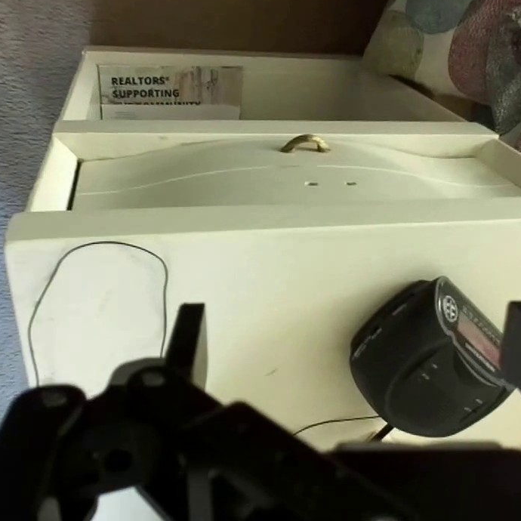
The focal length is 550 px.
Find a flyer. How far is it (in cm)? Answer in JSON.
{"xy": [168, 87], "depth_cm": 91.3}
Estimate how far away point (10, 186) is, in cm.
99.5
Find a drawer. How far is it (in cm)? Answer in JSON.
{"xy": [221, 178], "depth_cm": 49.7}
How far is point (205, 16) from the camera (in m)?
0.92
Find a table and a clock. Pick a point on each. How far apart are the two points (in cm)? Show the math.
Table: at (257, 295), depth: about 39.0 cm
Clock: at (425, 366), depth: about 39.2 cm
Difference in the image plane: about 12.9 cm
Depth difference = 39.2 - 39.0 = 0.2 cm
Total distance = sqrt(difference in the image plane^2 + depth difference^2) = sqrt(12.9^2 + 0.2^2) = 12.9 cm
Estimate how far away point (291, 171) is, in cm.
50.8
